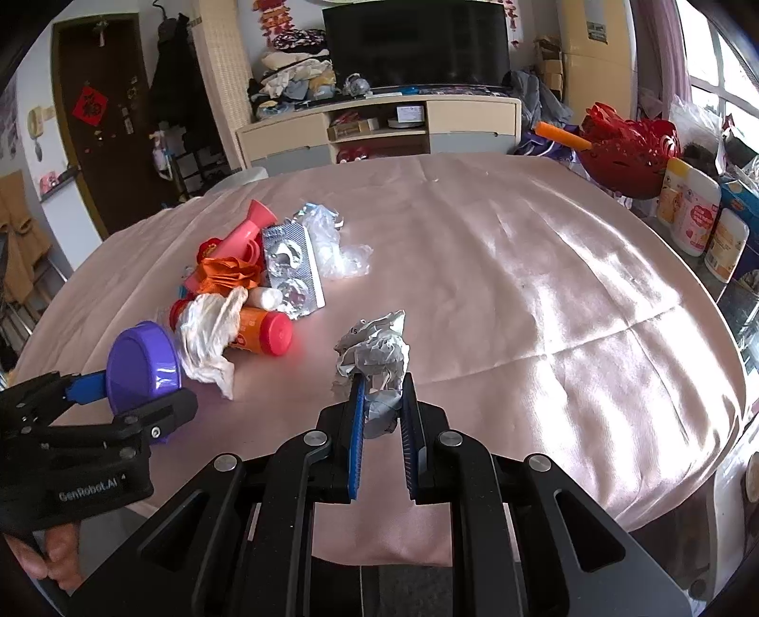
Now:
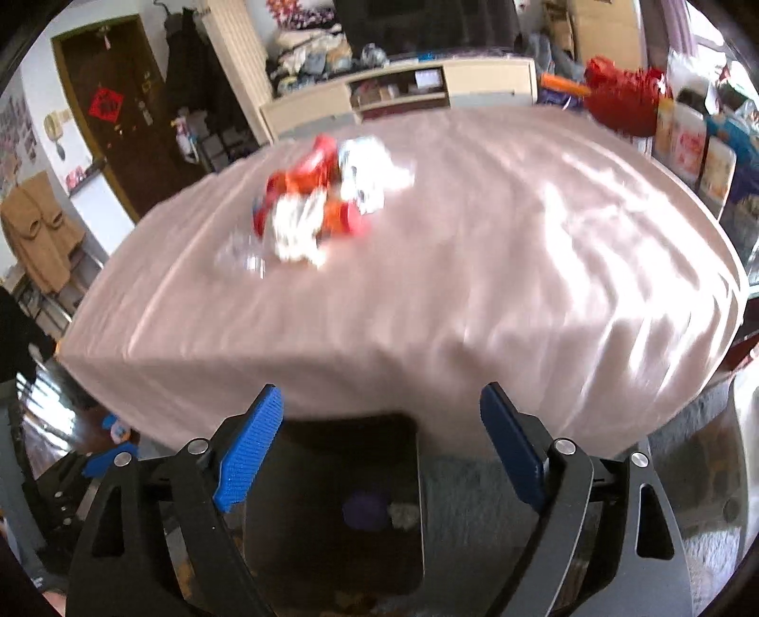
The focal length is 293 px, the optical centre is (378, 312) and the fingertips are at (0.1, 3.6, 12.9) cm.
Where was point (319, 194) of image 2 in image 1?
[238, 296]
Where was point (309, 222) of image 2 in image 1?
[221, 335]
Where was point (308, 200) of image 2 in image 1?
[225, 301]
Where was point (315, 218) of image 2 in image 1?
[228, 331]
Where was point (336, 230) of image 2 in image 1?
[254, 350]
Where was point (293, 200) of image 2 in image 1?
[208, 298]
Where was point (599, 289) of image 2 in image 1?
[591, 472]
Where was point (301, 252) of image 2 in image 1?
[211, 375]
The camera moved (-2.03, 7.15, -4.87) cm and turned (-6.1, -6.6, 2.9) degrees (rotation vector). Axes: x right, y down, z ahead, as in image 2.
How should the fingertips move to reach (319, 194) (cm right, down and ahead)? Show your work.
In image 1: (238, 296)
Lens distortion: too large to triangulate
Depth ≈ 20.7 cm
Right of the camera ≈ -4.5 cm
Down from the camera ≈ -9.0 cm
From the fingertips = (right, down, depth) - fingertips = (-4.5, -9.0, 20.7) - (0.1, 3.6, 12.9) = (-4.6, -12.6, 7.8) cm
Between the fingers? no
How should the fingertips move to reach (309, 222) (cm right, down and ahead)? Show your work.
In image 1: (221, 335)
Lens distortion: too large to triangulate
Depth ≈ 20.3 cm
Right of the camera ≈ -5.1 cm
Down from the camera ≈ -6.6 cm
From the fingertips = (right, down, depth) - fingertips = (-5.1, -6.6, 20.3) - (0.1, 3.6, 12.9) = (-5.2, -10.2, 7.4) cm
Between the fingers? no
